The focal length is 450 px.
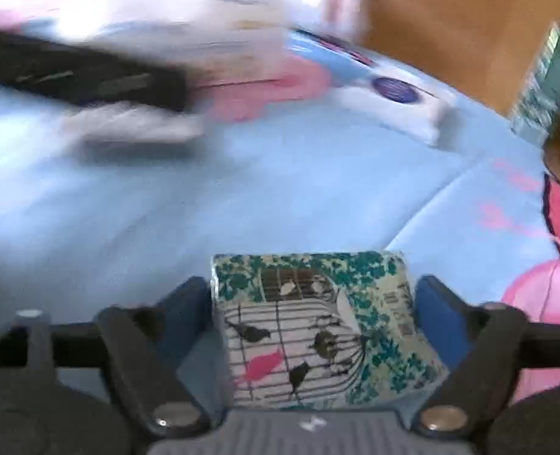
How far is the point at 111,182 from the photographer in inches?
7.72

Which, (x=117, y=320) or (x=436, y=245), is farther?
(x=436, y=245)

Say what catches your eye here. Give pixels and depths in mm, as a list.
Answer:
- small bird-cage-print tissue pack (322,334): 120 mm

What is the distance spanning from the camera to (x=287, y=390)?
0.367 feet

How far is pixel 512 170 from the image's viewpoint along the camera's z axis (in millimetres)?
299

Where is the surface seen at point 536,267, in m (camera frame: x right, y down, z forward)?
(0.132, 0.024, 0.208)

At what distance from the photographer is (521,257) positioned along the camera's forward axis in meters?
0.21

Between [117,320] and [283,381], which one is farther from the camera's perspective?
[283,381]

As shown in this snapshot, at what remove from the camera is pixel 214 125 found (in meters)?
0.25

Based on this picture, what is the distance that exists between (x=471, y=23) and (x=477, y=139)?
0.20m

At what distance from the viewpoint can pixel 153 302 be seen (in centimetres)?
15.5

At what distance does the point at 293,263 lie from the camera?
0.422 ft

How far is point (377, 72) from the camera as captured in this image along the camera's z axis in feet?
1.19

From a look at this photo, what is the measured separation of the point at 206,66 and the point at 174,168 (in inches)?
3.79

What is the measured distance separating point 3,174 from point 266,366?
0.509 ft

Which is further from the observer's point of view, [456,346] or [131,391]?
[456,346]

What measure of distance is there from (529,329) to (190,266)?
124mm

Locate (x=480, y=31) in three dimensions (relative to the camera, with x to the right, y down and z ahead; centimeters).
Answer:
(22.3, -21.4, 43.1)
